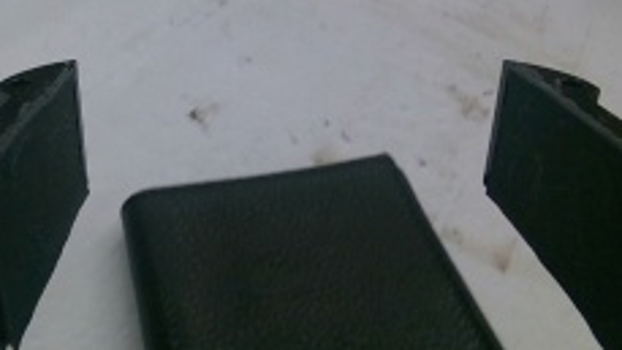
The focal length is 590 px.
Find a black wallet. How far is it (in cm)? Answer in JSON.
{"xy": [311, 316], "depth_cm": 15.6}
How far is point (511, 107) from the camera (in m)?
0.105
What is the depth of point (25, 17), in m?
0.260
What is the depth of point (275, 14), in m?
0.281
